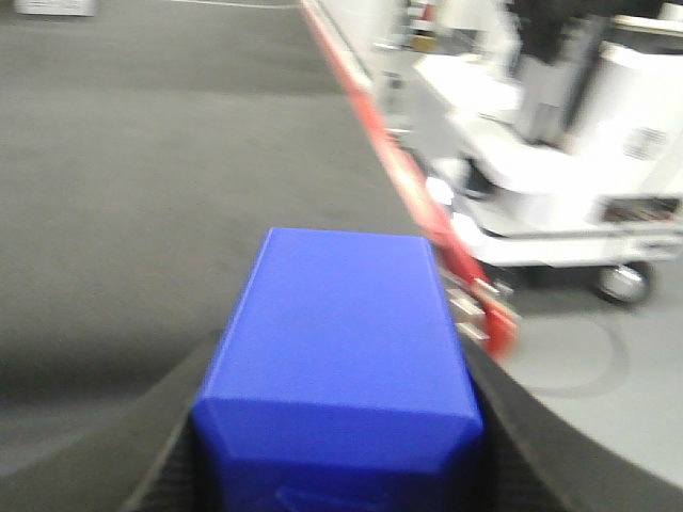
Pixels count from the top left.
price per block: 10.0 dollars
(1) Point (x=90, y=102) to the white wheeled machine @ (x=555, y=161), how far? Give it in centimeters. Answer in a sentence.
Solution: As the crow flies, point (x=90, y=102) to the white wheeled machine @ (x=555, y=161) is 125.6 cm.
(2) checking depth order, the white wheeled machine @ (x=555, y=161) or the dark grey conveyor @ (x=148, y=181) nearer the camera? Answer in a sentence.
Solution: From the camera's viewpoint, the closer of the white wheeled machine @ (x=555, y=161) and the dark grey conveyor @ (x=148, y=181) is the dark grey conveyor.
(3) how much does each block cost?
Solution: each block costs 10.0 dollars.
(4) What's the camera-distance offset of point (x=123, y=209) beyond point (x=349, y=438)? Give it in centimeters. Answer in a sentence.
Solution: The distance from the camera to point (x=123, y=209) minus the distance to point (x=349, y=438) comes out to 49.2 cm.
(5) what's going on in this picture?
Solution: a bright blue block is held up close to the camera by a dark gripper, with a wide dark grey surface edged in red and a white wheeled machine blurred behind it.
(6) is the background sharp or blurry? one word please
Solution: blurry
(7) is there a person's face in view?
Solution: no, there isn't one
